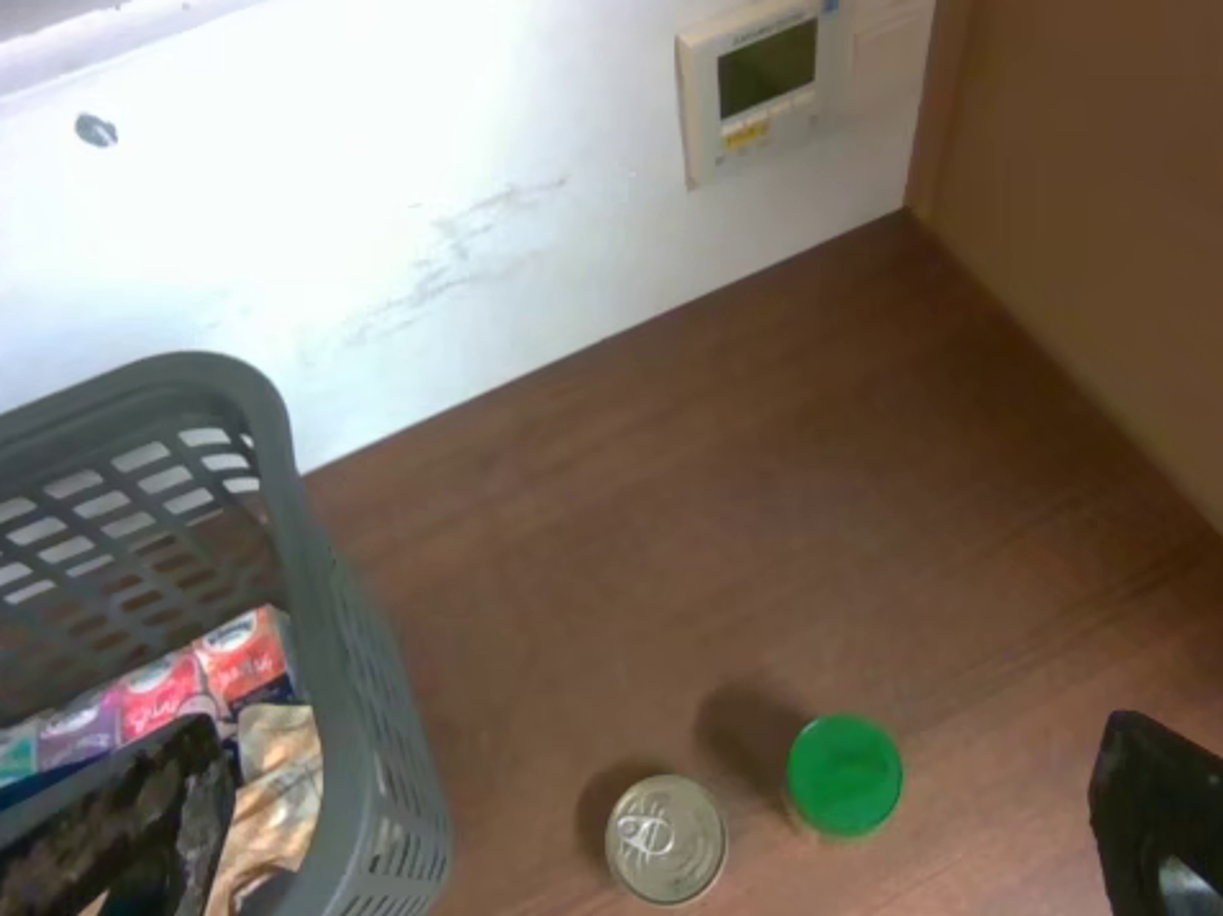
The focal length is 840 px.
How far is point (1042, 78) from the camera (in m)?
0.60
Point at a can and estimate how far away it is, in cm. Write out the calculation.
Position in the image: (662, 840)
Opposite edges: (606, 840), (726, 840)
Size in the image = 726 - 606 = 120 px
Real size: about 7.5 cm
Depth = focal length * real size / size in the image = 840 * 7.5 / 120 = 52.5 cm
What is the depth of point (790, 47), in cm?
60.6
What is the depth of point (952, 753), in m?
0.56
